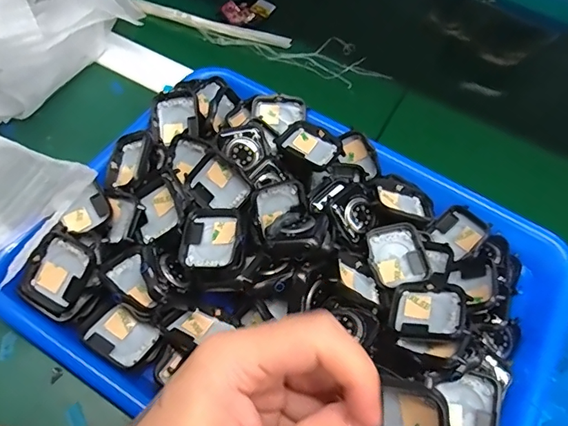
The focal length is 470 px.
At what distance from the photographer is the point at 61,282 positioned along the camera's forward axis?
0.958 feet

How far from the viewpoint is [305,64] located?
1.468 feet

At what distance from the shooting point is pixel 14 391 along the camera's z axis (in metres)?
0.291

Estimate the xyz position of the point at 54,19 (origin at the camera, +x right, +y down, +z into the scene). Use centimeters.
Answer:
(-18.2, -15.4, 37.1)

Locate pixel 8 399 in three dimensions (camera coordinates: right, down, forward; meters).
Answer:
(-0.171, 0.116, 0.290)

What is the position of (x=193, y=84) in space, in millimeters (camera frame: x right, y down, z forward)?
(-72, -102, 372)

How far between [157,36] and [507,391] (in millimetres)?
432

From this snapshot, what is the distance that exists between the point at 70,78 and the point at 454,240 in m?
0.346

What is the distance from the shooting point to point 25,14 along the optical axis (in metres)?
0.292

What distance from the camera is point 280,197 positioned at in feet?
1.051

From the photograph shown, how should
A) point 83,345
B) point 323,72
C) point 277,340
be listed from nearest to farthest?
point 277,340 → point 83,345 → point 323,72

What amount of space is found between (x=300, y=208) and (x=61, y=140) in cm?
21.1

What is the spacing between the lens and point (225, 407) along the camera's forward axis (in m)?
0.174

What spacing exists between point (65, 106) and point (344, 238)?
264 millimetres

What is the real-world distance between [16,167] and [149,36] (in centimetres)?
23.8

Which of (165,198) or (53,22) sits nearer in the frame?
(165,198)

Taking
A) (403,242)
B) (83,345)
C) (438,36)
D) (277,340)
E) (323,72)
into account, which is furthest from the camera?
(438,36)

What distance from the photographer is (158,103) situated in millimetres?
359

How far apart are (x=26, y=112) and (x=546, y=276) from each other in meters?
0.417

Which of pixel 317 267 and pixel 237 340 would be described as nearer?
pixel 237 340

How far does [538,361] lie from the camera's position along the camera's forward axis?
0.954 ft

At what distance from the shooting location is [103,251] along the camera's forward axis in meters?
0.290

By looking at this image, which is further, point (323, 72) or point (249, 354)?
point (323, 72)
